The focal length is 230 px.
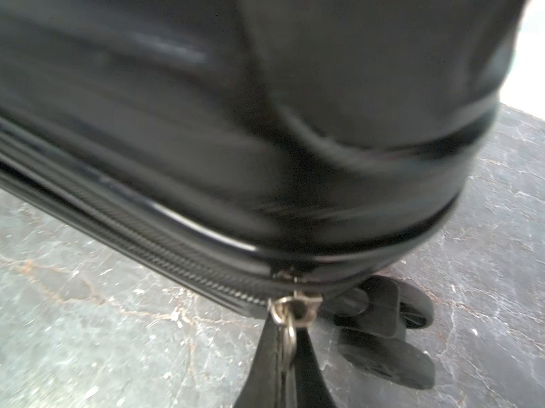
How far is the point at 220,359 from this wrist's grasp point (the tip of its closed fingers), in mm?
85

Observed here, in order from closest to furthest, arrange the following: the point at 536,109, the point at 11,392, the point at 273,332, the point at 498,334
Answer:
the point at 273,332 < the point at 11,392 < the point at 498,334 < the point at 536,109

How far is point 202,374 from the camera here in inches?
5.92

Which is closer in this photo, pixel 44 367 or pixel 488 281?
pixel 44 367

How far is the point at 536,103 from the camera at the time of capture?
0.344 m

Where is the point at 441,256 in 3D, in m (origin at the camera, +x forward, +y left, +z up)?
(0.199, -0.152, -0.044)

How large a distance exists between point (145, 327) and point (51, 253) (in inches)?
3.99

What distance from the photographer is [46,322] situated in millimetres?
165

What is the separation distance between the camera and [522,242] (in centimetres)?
20.9

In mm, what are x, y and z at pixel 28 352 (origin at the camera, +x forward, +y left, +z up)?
(155, 154, -88)

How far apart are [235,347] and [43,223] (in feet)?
0.627

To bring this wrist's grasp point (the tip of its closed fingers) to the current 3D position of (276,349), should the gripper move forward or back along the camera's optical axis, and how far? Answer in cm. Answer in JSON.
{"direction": "back", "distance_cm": 2.4}

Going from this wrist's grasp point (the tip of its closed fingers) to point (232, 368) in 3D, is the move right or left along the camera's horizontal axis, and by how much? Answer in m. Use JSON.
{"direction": "left", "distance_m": 0.031}

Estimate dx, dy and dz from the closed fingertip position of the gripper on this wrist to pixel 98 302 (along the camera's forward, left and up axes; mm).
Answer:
(76, 130, -17)

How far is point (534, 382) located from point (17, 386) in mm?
331

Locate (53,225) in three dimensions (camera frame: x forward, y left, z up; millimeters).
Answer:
(204, 186, -17)

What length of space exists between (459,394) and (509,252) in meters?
0.136

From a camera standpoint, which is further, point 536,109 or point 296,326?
point 536,109

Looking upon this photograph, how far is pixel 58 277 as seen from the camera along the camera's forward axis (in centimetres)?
18.1

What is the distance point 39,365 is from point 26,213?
12.4cm

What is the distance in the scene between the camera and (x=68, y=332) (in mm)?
162

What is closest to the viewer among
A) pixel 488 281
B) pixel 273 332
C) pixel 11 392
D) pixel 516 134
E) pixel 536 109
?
pixel 273 332

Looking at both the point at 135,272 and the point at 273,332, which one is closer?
the point at 273,332

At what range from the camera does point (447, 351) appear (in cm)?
16.0

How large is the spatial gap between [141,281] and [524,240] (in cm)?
34.5

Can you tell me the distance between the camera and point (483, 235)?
21.2 centimetres

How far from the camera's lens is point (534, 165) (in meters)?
0.269
